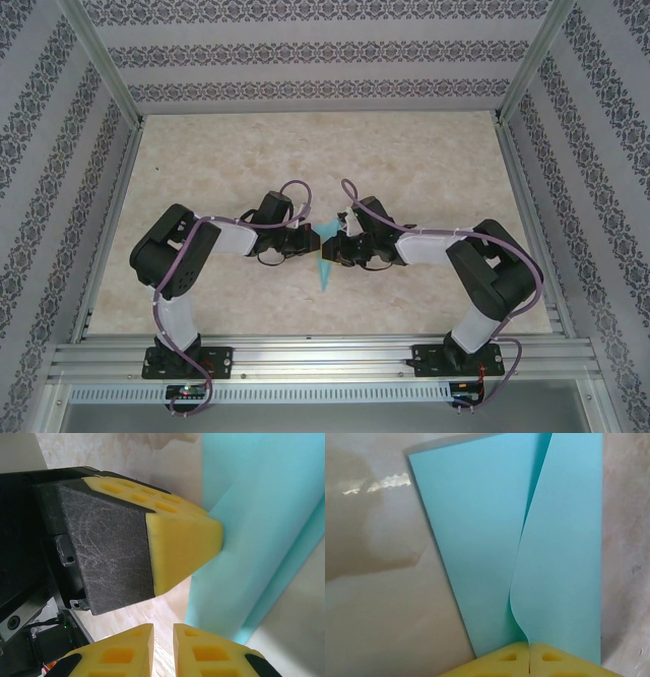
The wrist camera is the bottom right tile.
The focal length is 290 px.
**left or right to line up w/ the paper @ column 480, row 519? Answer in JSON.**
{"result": "left"}

